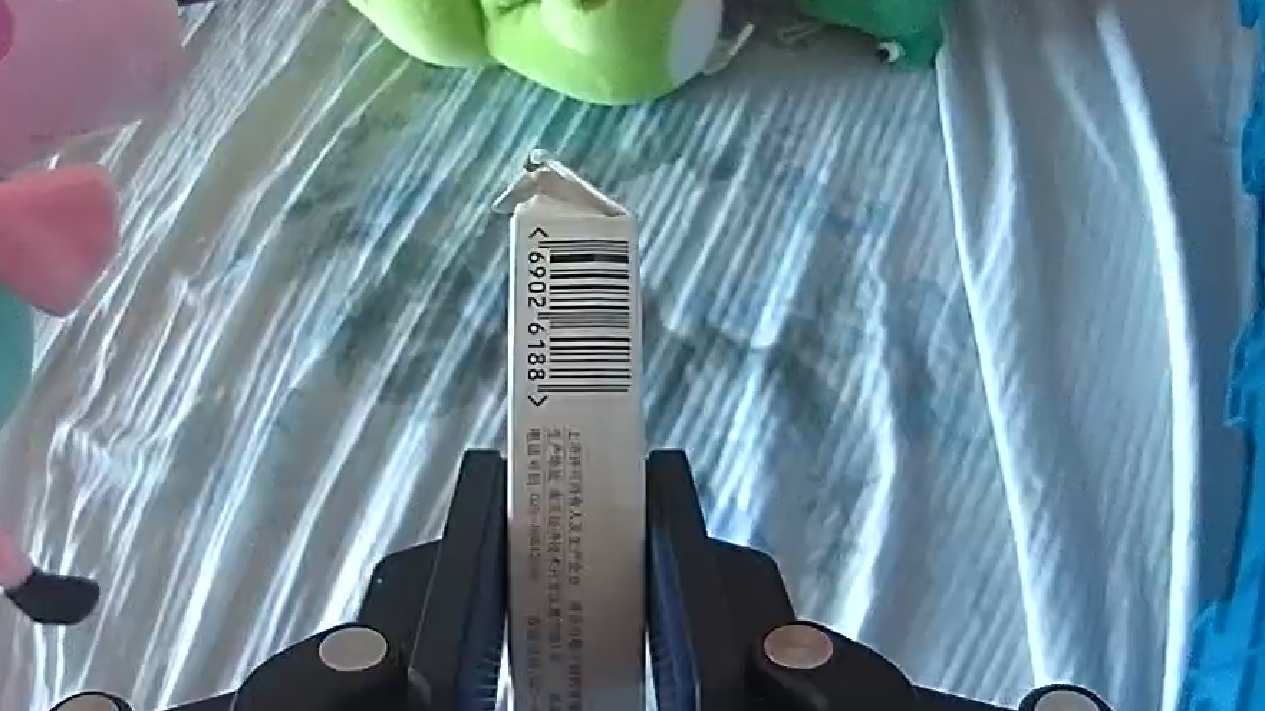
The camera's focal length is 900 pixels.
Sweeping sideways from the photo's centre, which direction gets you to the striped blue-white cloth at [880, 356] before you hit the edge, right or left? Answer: right
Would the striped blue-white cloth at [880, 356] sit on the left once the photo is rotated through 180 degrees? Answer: yes
